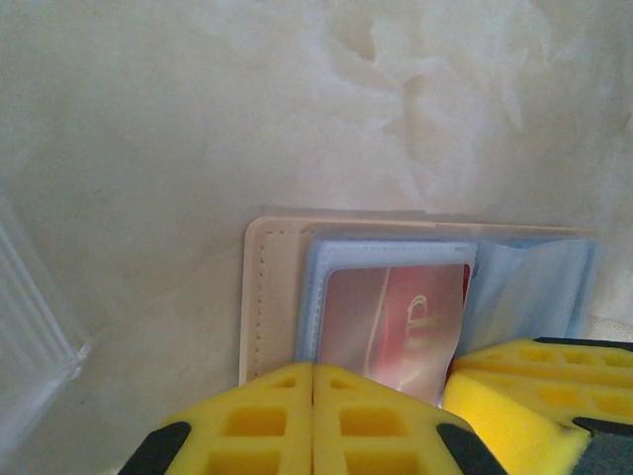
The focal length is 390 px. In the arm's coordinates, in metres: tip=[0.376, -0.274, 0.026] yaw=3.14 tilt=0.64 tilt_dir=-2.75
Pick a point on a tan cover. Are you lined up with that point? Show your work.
Tan cover: pixel (278, 241)
Going straight down, the gripper lands at: (291, 364)
Gap right in the image ≈ -0.004 m
Gap up in the image ≈ 0.033 m
Image right, in the arm's axes = (cos(yaw), sin(yaw)) = (cos(3.14), sin(3.14)) = (-1.000, 0.002)
Image up, in the arm's axes = (-sin(yaw), cos(yaw)) = (-0.002, -1.000)
Move = gap right · image right + gap up · image up = -0.004 · (-1.000, 0.002) + 0.033 · (-0.002, -1.000) = (0.004, -0.033) m
New position = tip + move = (0.376, -0.274) + (0.004, -0.033) = (0.380, -0.307) m
Length of the move = √(0.004² + (-0.033)²) = 0.033 m
Lined up (within 0.02 m)? 0.033 ≥ 0.02, so no
